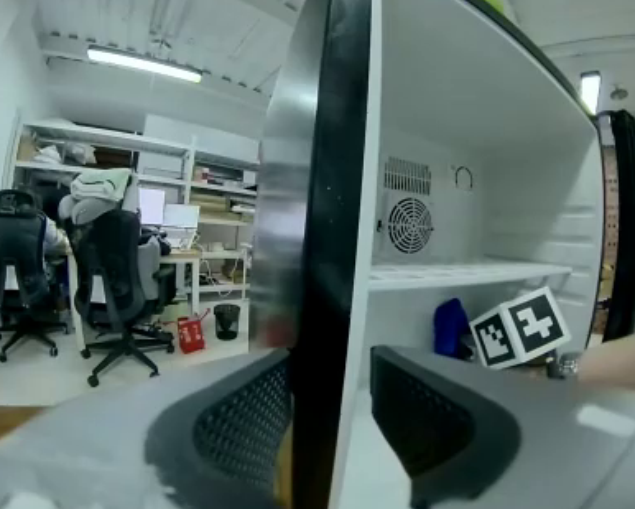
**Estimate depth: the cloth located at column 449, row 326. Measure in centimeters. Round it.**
37 cm

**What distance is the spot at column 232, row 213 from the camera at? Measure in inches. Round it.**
124 in

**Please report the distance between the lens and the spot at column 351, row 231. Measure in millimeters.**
97 mm

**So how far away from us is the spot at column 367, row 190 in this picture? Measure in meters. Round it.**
0.10 m

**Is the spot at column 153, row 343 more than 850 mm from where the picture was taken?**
yep

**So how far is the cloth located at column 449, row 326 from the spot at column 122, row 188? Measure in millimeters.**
1532 mm

